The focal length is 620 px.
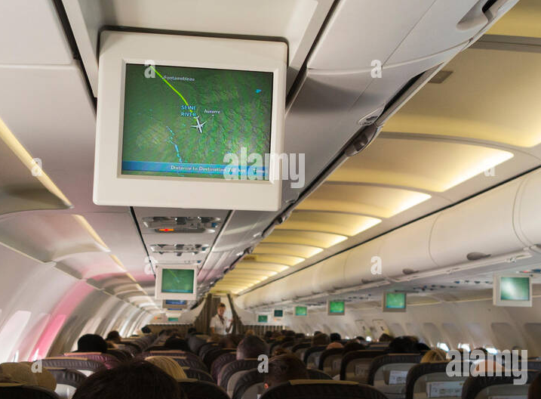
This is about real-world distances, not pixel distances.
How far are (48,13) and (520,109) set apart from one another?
4536 mm

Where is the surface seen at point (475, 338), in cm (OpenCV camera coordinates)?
(540, 364, 1633)

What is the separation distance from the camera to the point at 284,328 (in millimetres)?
41704

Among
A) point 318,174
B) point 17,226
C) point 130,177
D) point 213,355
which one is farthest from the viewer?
point 213,355

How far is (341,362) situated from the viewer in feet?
32.0

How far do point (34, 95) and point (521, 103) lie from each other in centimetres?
419

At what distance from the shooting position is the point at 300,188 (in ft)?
21.7

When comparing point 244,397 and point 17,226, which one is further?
point 17,226

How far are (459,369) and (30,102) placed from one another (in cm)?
553

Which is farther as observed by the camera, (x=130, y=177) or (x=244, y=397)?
(x=244, y=397)

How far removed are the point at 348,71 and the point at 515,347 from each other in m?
13.3

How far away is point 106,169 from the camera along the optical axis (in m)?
2.97

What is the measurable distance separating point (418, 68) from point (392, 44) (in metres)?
0.42

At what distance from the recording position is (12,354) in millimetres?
12628

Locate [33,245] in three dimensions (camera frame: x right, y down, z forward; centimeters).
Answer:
(-374, 72, 974)

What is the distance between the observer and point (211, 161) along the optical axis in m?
3.11

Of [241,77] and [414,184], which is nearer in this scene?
[241,77]

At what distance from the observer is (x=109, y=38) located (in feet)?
9.95

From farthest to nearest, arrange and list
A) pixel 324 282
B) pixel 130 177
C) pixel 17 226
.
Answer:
1. pixel 324 282
2. pixel 17 226
3. pixel 130 177

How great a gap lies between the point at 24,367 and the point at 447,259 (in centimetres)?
558

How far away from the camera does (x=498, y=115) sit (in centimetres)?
595

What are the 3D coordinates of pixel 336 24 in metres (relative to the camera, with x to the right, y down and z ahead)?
(0.29, -0.78, 2.77)

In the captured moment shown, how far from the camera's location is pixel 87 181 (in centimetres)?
587
